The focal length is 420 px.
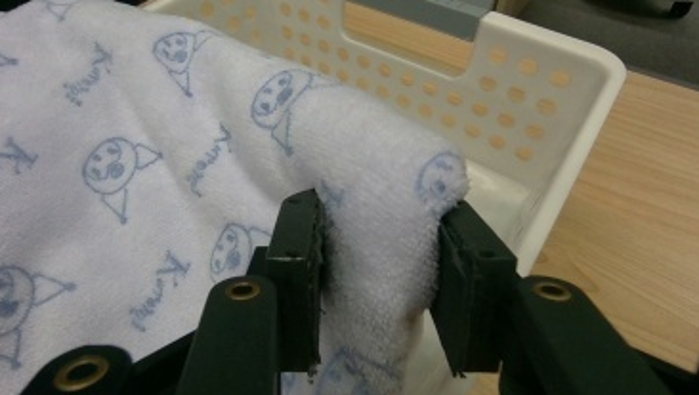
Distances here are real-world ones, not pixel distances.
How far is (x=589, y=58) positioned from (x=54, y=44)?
0.20 meters

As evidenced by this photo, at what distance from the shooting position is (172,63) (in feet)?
0.42

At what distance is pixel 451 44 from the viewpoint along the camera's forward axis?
32.2 cm

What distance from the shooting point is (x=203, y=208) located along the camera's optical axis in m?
0.12

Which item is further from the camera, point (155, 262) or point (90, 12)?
point (90, 12)

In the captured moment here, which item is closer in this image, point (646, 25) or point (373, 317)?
point (373, 317)

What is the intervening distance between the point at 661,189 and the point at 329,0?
21.4cm

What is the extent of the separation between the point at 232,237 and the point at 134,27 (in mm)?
83

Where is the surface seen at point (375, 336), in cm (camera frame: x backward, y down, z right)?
(-8.8, 2.9, 0.5)

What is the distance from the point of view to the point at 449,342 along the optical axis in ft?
0.28

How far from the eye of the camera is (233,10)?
0.24 metres

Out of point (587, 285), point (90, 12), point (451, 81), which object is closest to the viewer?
point (90, 12)

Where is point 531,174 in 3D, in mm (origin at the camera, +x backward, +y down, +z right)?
(-223, -12, 97)

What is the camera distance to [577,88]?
0.18 m

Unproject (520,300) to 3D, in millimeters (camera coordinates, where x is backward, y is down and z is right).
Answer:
(-70, 17, 28)

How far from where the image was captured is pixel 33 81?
0.417 feet

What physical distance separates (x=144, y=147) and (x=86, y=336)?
0.189ft

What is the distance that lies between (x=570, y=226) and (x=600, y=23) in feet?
4.72

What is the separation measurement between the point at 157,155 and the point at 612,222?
222 mm

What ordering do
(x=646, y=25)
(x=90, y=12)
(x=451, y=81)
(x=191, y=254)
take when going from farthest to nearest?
(x=646, y=25) > (x=451, y=81) > (x=90, y=12) > (x=191, y=254)

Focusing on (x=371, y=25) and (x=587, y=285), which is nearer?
(x=587, y=285)

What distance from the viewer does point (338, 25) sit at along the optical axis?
241mm

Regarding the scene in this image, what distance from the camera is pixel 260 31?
0.879ft
